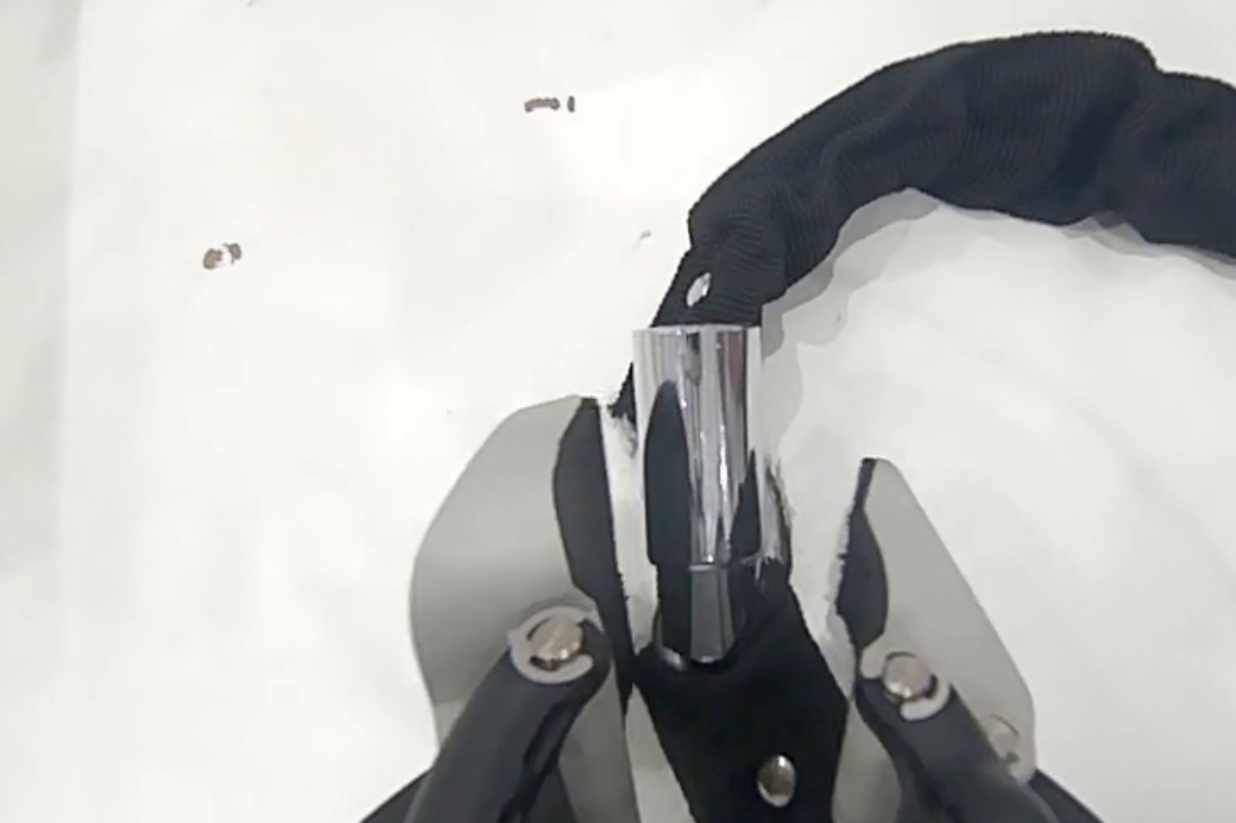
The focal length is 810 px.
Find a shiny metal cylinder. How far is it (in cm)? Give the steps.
Pixel: (717, 543)
Endpoints: (694, 325), (727, 655)
Apparent size = √((727 - 694)² + (655 - 325)²) = 332 px
True size ≈ 4.9 cm
Distance from the camera = focal length · true size / apparent size = 810 · 4.9 / 332 = 12.0 cm
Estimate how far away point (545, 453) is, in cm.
10.7
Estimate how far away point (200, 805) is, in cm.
14.1
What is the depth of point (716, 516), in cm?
11.7
